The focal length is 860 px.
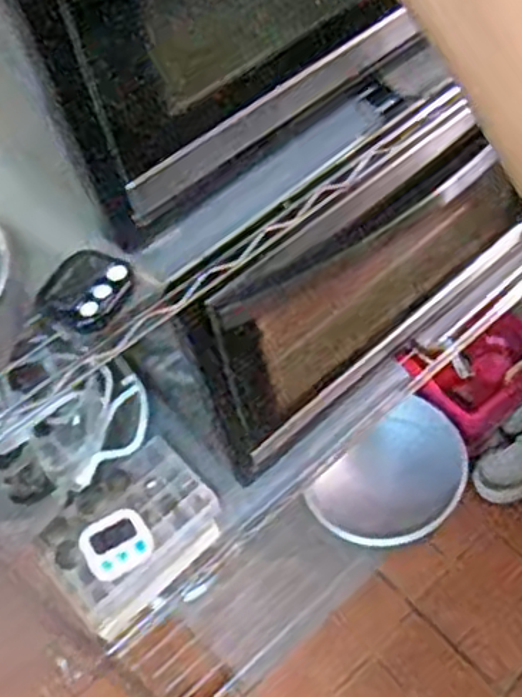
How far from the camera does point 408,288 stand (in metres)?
1.072

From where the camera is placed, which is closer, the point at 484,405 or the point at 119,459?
the point at 119,459

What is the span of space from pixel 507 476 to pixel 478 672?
34.0 centimetres

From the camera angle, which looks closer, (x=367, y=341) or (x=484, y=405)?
(x=367, y=341)

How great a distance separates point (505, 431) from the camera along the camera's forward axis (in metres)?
1.711

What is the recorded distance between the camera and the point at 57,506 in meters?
0.990

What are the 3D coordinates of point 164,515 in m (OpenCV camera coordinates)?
(-0.103, 0.180, 0.982)

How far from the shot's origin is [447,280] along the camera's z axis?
108.7 centimetres

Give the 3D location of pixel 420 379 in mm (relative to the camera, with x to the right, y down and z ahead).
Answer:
(217, 42, 1174)

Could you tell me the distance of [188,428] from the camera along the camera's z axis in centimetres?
109.4

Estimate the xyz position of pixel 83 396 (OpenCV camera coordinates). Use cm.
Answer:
(-20.3, 5.3, 103.4)

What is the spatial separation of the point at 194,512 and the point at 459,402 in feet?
2.167

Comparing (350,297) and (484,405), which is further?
(484,405)

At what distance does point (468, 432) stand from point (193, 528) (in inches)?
25.72

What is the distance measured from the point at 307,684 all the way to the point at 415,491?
1.230ft

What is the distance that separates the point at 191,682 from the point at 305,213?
0.979m

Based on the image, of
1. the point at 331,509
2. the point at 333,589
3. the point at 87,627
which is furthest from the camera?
the point at 333,589

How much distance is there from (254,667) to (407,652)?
266 mm

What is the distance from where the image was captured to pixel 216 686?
1.456 meters

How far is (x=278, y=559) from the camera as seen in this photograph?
151.4 cm

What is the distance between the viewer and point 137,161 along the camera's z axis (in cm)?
62.0

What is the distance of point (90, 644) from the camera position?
0.972 meters

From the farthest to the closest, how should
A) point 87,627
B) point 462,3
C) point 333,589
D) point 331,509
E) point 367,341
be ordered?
point 333,589, point 331,509, point 367,341, point 87,627, point 462,3
